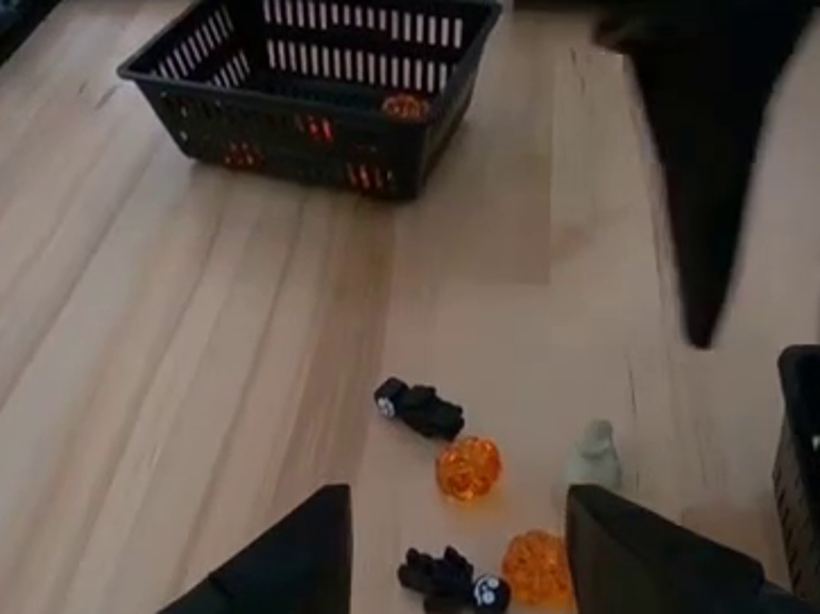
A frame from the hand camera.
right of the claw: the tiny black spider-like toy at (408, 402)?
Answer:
No.
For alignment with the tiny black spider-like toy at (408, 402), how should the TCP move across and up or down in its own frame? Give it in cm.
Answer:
1.1 cm to the left / 3.6 cm down.
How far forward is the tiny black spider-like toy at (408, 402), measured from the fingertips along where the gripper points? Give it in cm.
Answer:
Approx. 15.0 cm.
